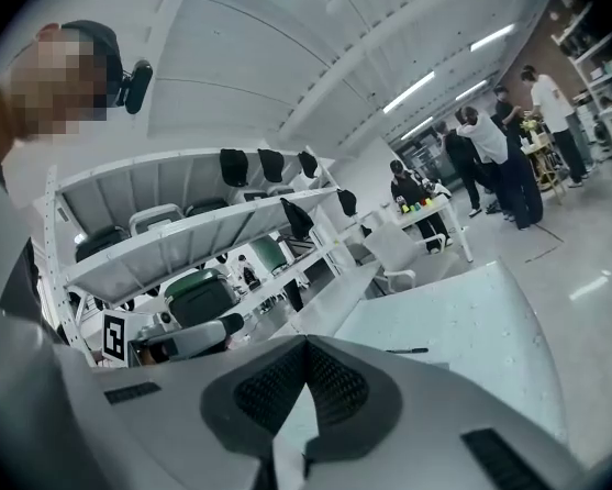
Operator: Of the two, the surface at [362, 203] and the surface at [267, 125], which is closest to the camera?
A: the surface at [267, 125] B: the surface at [362, 203]
Robot: A
Operator: What is the range offset of the surface at [260, 222] behind the surface at [219, 202]?
A: 31 cm B: 21 cm
Robot: A
Operator: Work out which of the surface at [370, 138] and the surface at [176, 173] is closer to the camera.
A: the surface at [176, 173] B: the surface at [370, 138]
Robot: A
